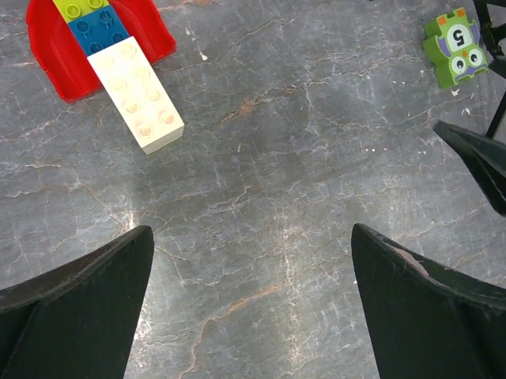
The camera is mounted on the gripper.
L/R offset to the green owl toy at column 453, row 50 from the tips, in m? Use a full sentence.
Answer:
To line the gripper up with the green owl toy at column 453, row 50, it needs to move 0.202 metres right.
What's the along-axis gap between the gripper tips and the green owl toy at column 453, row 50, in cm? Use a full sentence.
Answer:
Ignoring sideways offset, the green owl toy at column 453, row 50 is ahead of the fingertips along the gripper's axis by 24.2 centimetres.
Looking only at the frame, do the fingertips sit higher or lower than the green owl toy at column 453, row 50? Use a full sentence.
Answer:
The fingertips are lower in the frame.
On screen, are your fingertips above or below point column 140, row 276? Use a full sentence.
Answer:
The fingertips appear above point column 140, row 276 in the photo.
